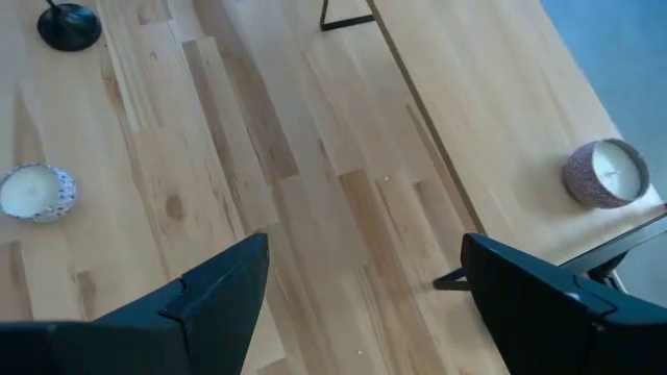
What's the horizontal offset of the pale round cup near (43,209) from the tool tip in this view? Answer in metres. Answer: 0.314 metres left
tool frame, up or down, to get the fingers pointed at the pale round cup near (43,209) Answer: down
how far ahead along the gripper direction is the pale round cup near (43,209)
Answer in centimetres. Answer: 21.4 centimetres
